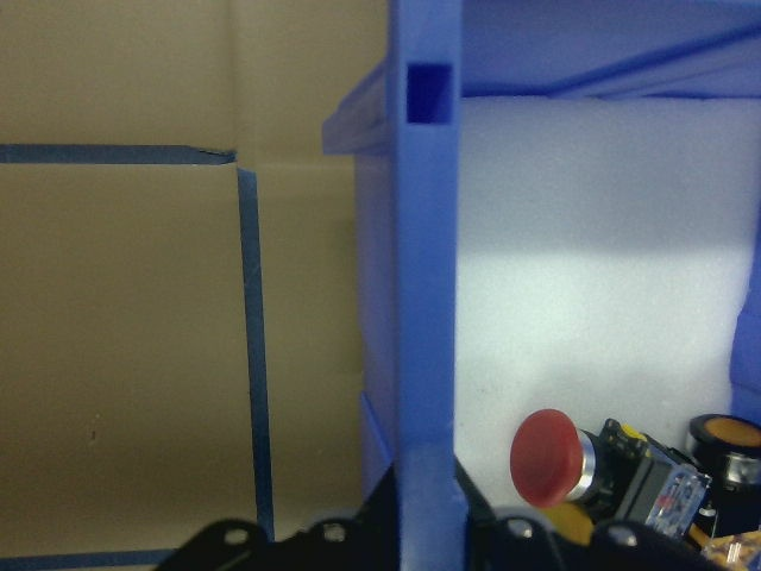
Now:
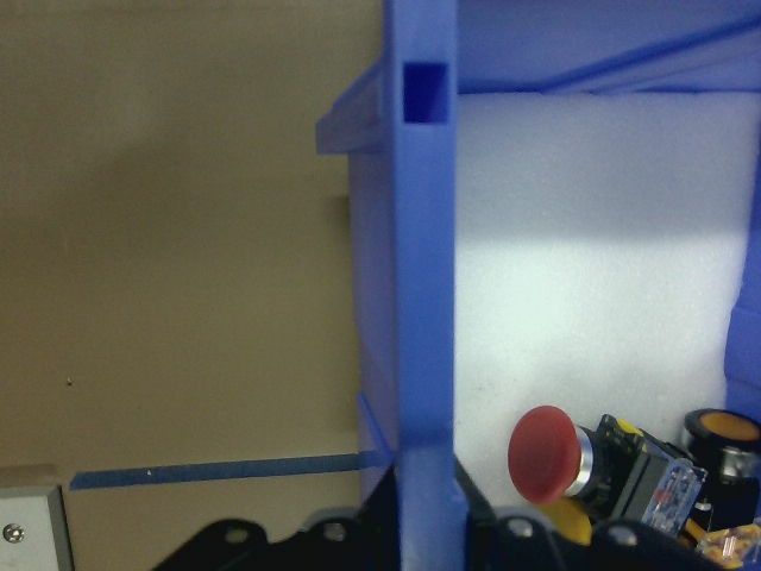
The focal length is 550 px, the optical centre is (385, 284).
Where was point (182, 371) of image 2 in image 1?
[5, 40]
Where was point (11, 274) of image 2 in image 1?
out of view
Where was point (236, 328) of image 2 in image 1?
out of view
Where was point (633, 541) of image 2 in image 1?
on the gripper
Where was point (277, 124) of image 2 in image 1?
out of view
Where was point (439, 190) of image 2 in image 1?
moved
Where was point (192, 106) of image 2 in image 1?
out of view
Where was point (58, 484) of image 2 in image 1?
out of view
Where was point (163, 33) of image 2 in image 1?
out of view
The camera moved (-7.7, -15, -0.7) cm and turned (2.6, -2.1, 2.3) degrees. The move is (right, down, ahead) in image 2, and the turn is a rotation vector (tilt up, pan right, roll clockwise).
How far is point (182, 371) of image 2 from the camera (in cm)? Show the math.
In image 1: (5, 40)
Lens distortion: small
Corrected for the turn = (5, 40) rotated by (-2.6, 2.1, -2.3) degrees = (32, 89)
Parallax in y = 89 − 371 = -282 px
Pixels from centre = 89 − 284 = -195 px
Depth = (focal length × move down − pixels from centre × move ahead) / parallax = (550 × (-15) − (-195) × (-0.7)) / (-282) = (-8250 − 136.5) / (-282) = -8386.5 / (-282) = 29.7 cm
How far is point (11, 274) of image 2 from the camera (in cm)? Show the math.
In image 1: out of view, so can't triangulate
Estimated depth ≈ 28.0 cm
